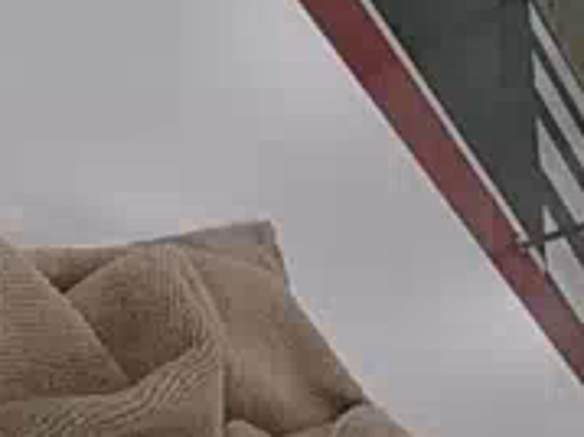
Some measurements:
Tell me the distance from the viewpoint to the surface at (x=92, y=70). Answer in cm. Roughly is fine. Around 34 centimetres.
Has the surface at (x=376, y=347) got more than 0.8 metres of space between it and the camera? no
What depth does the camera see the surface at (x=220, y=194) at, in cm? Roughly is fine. It's roughly 39 centimetres from the lens.
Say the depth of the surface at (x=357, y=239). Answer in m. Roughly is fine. Estimated at 0.51 metres.
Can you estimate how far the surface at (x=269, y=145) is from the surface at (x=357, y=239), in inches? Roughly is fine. I'd say 4 inches.
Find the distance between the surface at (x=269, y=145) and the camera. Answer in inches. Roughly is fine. It's 18 inches away.
